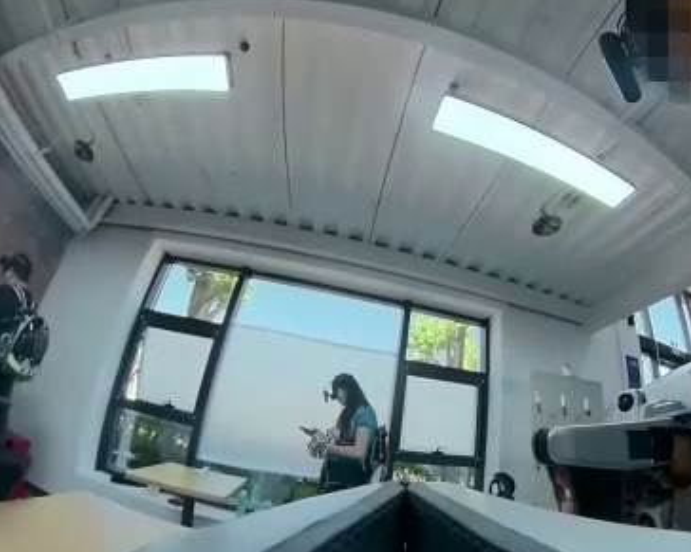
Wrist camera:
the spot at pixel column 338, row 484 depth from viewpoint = 1.433 m
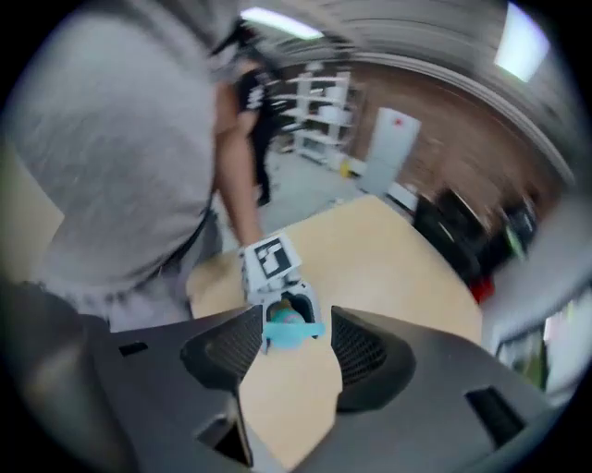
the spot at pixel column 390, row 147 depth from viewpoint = 1.639 m
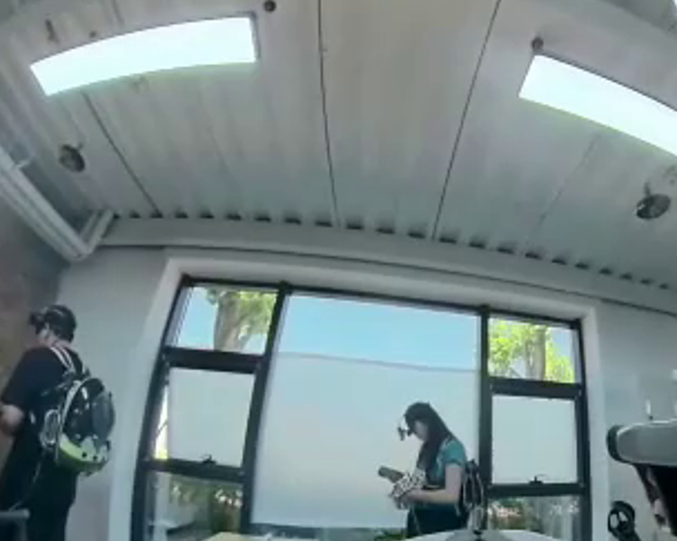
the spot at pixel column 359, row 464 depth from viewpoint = 1.940 m
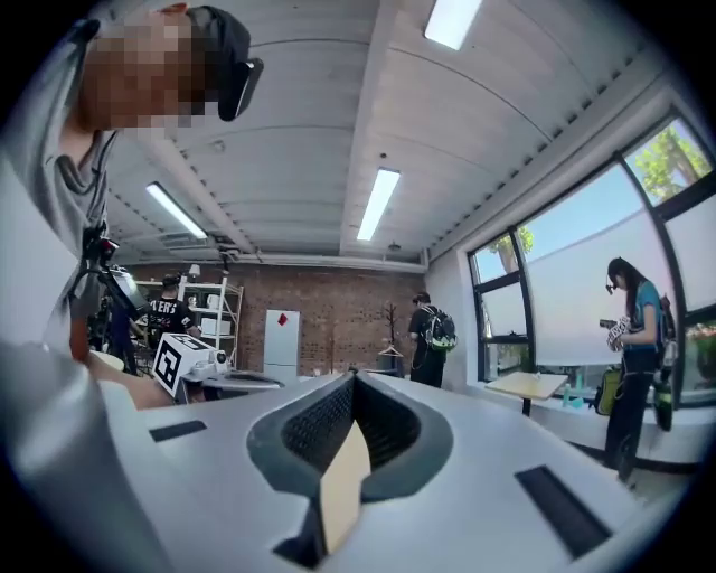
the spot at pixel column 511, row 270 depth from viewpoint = 1.616 m
